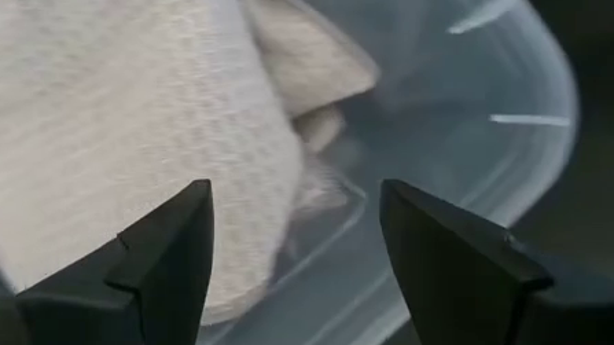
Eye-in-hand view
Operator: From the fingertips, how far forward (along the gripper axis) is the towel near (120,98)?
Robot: 6.9 cm
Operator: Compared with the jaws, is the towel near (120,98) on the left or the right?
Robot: left
